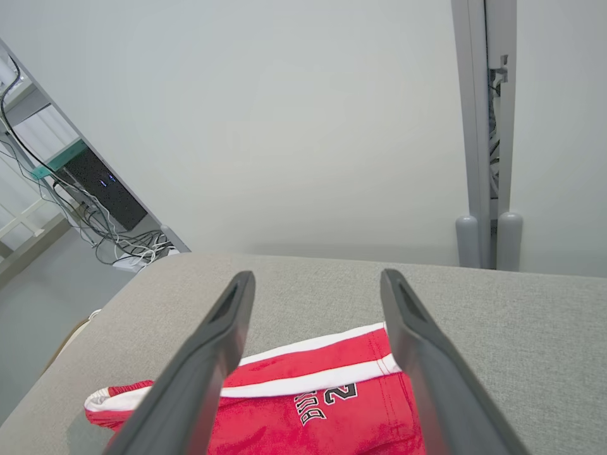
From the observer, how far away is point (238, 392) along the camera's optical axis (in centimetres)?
29.0

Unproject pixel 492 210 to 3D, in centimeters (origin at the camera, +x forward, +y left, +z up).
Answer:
(56.1, -34.6, 3.1)

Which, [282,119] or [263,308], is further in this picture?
[282,119]

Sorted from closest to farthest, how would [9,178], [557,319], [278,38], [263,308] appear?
1. [557,319]
2. [263,308]
3. [278,38]
4. [9,178]

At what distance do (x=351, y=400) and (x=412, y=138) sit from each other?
43.3cm

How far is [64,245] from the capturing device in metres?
1.997

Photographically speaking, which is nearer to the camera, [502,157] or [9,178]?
[502,157]

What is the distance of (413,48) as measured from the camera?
17.60 inches

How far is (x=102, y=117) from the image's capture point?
830mm

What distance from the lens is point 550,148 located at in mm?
452

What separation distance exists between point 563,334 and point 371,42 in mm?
440

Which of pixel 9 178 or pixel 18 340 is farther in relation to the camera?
pixel 9 178

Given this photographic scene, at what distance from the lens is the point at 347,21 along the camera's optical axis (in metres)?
0.463

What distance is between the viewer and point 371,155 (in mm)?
590

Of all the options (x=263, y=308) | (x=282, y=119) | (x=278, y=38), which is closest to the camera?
(x=263, y=308)

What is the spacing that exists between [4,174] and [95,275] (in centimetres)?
96.3

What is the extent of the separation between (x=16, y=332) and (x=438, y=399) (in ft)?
6.981

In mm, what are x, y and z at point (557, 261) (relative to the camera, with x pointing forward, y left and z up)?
(565, -483, -64)

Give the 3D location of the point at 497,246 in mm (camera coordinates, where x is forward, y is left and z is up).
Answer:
(586, -376, -36)

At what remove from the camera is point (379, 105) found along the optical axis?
52.3cm

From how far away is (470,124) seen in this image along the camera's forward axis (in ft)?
1.568

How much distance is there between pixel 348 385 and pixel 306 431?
0.174 ft

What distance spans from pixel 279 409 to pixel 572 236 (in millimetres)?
571
